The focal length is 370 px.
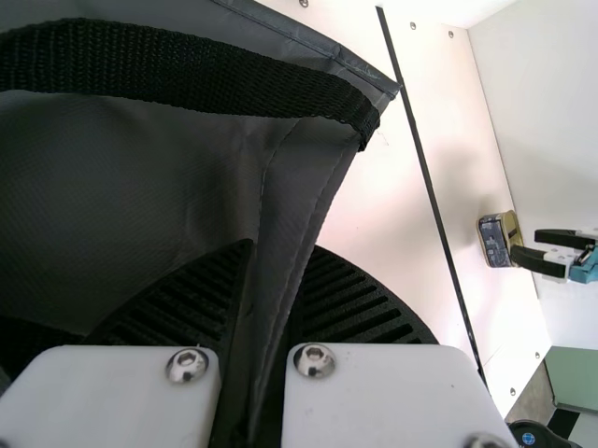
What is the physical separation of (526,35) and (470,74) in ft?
0.355

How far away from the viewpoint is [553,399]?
222.2 cm

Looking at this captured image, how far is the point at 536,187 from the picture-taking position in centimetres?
70.9

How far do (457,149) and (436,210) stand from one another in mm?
141

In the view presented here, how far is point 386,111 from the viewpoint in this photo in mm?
525

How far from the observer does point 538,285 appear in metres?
0.750

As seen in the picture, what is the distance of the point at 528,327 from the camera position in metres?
0.706

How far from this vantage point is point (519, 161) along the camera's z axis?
2.364 feet

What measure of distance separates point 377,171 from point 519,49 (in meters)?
0.440

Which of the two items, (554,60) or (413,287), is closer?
(413,287)

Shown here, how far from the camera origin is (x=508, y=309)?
2.193 feet

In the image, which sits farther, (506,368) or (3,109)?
(506,368)

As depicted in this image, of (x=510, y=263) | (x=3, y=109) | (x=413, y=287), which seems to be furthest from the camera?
(x=510, y=263)

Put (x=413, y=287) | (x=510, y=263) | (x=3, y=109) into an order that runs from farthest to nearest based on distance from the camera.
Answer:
(x=510, y=263) → (x=413, y=287) → (x=3, y=109)

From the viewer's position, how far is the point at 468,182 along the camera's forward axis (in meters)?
0.642

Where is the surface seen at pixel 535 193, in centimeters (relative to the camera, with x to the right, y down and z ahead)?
(46.8, -4.9, 71.3)

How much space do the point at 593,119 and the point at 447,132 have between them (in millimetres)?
249

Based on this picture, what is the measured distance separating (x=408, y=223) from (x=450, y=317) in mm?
164

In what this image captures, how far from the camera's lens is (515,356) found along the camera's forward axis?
0.656 metres

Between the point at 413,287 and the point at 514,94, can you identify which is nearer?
the point at 413,287

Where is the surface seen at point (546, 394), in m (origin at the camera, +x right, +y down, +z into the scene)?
(1.498, 1.068, 2.187)

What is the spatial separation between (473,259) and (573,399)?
2.240 m

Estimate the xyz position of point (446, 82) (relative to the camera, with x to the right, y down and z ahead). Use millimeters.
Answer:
(262, -242, 645)
